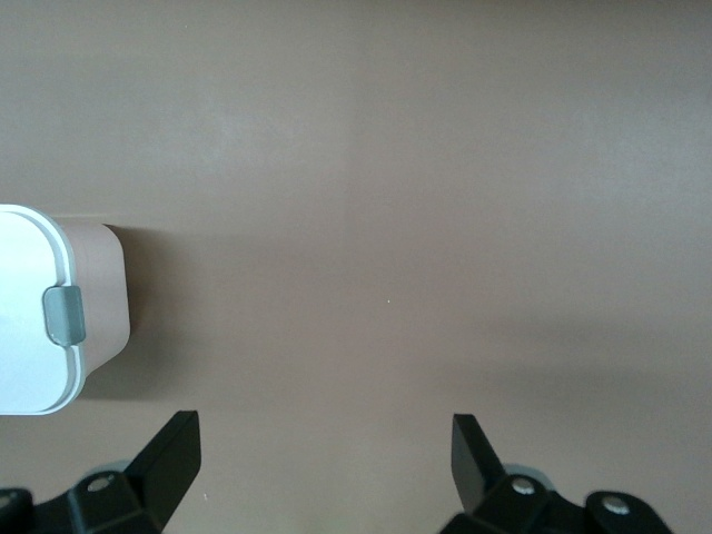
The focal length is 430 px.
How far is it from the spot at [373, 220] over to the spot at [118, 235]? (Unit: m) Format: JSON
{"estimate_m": 0.357}
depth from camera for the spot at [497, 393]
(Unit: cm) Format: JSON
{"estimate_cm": 58.9}
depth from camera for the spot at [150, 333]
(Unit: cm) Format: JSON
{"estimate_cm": 61.7}
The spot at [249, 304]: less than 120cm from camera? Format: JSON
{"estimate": true}
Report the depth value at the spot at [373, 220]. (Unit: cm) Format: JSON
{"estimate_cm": 56.9}
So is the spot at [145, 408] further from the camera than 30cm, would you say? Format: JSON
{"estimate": true}
